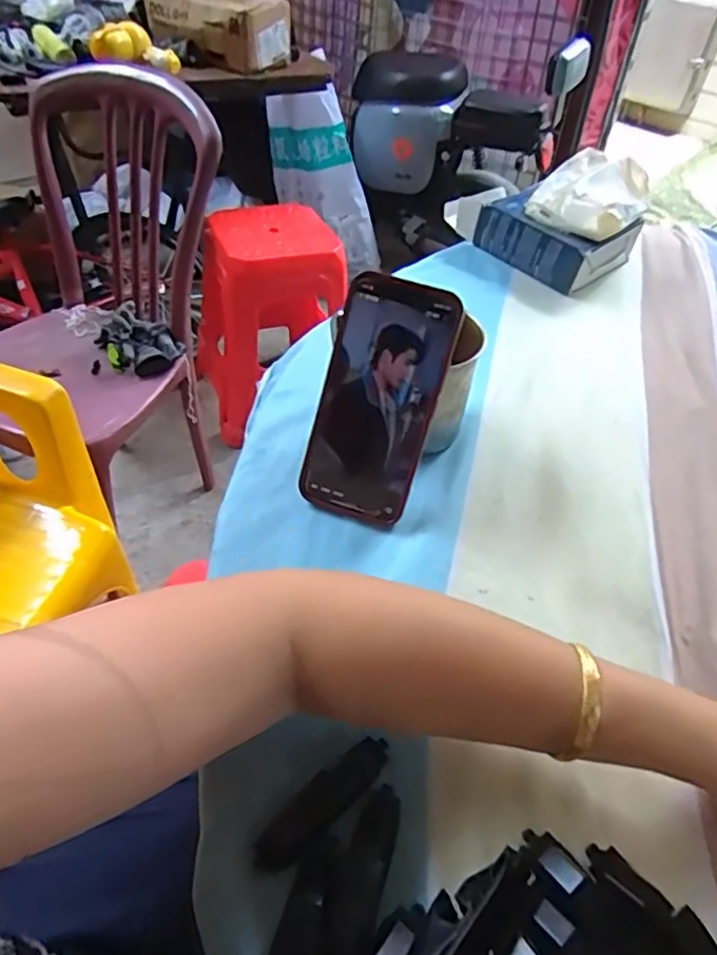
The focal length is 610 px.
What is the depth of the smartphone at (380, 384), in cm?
40.9
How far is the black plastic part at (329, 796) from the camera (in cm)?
29.7
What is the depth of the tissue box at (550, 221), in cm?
70.9
